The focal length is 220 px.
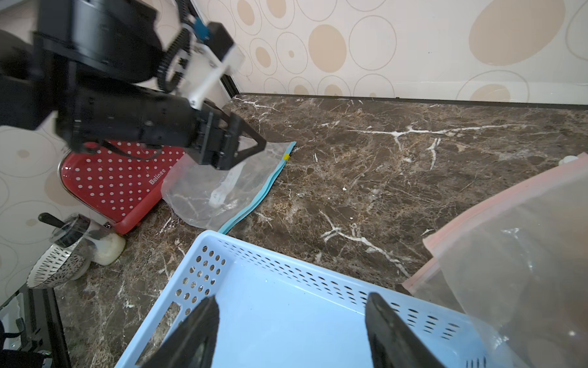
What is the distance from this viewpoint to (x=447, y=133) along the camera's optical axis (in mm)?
383

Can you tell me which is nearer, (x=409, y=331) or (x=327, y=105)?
(x=409, y=331)

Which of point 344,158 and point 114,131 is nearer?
point 114,131

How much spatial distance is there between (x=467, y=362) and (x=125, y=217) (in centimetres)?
62.3

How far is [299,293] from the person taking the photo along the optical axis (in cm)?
30.3

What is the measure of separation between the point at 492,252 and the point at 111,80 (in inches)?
13.06

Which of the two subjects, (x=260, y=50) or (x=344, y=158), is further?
(x=260, y=50)

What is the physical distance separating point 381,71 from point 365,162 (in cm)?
23.5

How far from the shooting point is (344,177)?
401 mm

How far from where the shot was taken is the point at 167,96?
23.3cm

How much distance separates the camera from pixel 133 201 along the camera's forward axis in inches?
19.63

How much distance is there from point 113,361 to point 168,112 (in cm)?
38.0

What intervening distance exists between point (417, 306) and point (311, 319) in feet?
0.455

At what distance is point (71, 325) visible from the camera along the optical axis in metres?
0.412

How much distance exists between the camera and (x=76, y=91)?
0.579ft

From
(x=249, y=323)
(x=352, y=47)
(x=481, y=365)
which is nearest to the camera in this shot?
(x=481, y=365)

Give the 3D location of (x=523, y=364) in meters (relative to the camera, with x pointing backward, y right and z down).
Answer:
(-0.143, 0.148, 0.108)

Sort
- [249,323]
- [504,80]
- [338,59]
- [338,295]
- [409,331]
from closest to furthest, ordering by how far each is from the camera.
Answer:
[409,331]
[338,295]
[249,323]
[504,80]
[338,59]

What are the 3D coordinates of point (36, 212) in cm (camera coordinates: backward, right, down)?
(-52.6, -63.2, 6.5)

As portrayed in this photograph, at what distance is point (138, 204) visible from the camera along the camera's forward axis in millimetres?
508

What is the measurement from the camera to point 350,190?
1.248ft

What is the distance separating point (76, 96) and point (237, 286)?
28.8 cm

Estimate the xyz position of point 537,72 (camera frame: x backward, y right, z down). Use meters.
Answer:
(-0.361, 0.400, -0.171)
